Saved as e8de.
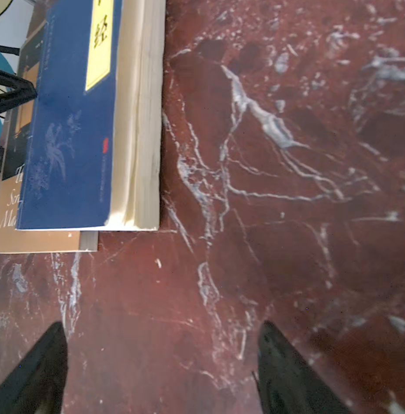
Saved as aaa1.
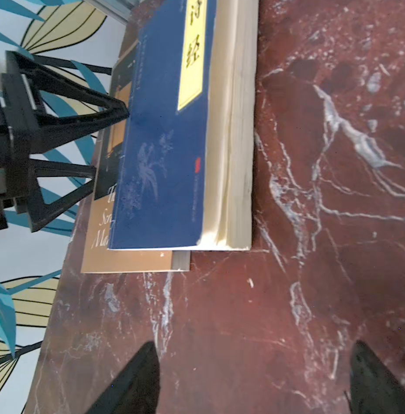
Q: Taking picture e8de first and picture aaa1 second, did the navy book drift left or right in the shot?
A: right
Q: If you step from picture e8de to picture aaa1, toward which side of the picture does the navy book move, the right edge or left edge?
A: right edge
